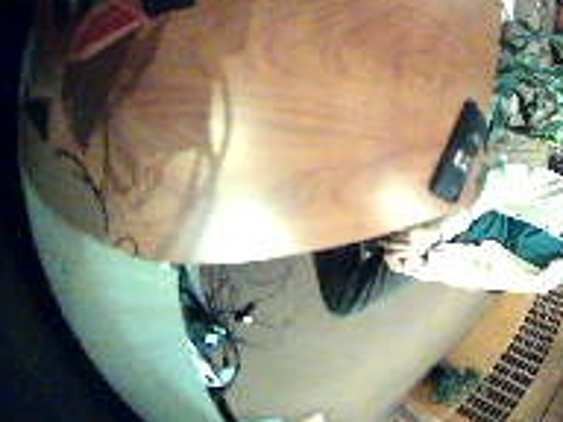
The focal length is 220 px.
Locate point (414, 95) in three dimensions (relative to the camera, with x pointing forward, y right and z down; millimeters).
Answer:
(183, 134, -121)

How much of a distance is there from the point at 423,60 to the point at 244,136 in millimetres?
201

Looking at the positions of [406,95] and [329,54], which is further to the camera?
[406,95]

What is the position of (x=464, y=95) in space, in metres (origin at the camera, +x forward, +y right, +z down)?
(0.198, 0.239, -0.150)

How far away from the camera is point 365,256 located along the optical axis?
74.7 cm

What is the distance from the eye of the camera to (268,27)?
13.7cm

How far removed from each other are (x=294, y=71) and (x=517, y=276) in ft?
2.70

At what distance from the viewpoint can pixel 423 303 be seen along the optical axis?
193.1 cm

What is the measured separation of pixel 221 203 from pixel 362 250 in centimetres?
67.2

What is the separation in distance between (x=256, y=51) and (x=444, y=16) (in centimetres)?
22.8

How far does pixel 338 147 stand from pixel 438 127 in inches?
5.70

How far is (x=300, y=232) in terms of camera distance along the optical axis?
22.3cm

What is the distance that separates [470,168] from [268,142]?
288 millimetres

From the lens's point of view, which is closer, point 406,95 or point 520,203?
point 406,95

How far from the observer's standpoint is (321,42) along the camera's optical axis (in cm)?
14.6

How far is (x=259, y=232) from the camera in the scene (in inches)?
8.33

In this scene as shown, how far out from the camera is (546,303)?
2.56 m

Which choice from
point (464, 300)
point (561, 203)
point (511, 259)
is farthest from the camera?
point (464, 300)

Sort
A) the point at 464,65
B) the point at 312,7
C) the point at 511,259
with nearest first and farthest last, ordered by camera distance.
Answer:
the point at 312,7, the point at 464,65, the point at 511,259

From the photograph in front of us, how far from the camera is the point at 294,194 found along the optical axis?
20.4 cm

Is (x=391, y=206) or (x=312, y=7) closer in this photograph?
(x=312, y=7)

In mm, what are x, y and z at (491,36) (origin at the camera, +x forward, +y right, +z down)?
(156, 302, -267)

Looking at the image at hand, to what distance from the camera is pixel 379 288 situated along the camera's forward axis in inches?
26.73
